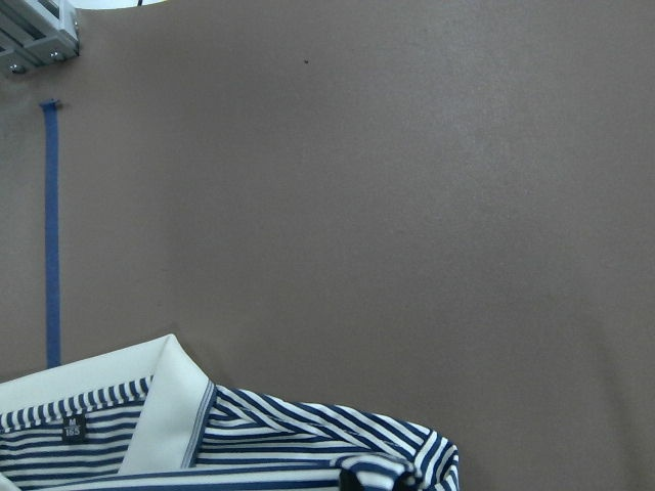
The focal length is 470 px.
Operator: Give the depth of the point at 533,61 relative to the camera. Answer in inches. A rough figure will do.
Robot: 11
Operator: depth of the point at 50,420
Answer in inches. A rough figure will do.
Robot: 11
Operator: How far away does the point at 113,374 sit from the point where this was shot? Answer in inches. A rough figure will do.
Robot: 11
